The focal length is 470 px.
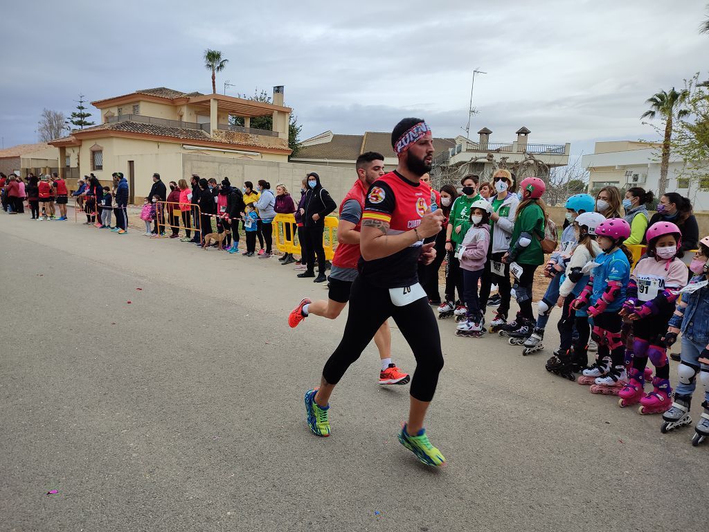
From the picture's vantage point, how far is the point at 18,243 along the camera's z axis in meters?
12.5

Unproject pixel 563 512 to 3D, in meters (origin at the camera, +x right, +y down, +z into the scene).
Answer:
(1.20, 1.42, 2.71)

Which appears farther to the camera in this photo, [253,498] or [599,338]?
[599,338]

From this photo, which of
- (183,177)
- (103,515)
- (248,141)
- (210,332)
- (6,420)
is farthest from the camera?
(248,141)

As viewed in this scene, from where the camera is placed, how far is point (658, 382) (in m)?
4.12

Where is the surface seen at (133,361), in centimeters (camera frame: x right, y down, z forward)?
(-219, 95, 468)

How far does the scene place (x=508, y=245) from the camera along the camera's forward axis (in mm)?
6320

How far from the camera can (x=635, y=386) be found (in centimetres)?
423

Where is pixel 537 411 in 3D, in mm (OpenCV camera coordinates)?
(1565, 1240, 4023)

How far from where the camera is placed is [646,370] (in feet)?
15.3

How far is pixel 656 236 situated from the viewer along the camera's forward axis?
4.12 meters

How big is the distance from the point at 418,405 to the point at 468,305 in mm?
3371

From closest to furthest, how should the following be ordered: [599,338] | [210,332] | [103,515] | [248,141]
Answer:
[103,515]
[599,338]
[210,332]
[248,141]

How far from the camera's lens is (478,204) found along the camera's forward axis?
20.3 feet

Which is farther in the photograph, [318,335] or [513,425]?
[318,335]

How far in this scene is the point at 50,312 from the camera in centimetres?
631

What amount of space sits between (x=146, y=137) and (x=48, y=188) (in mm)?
13686

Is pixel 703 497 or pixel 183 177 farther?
pixel 183 177

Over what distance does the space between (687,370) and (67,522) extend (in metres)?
4.40

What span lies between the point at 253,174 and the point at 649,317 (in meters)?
23.3

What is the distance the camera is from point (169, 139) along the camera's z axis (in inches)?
1298

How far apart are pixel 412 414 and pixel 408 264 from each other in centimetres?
99

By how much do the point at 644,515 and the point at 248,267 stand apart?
29.3 ft
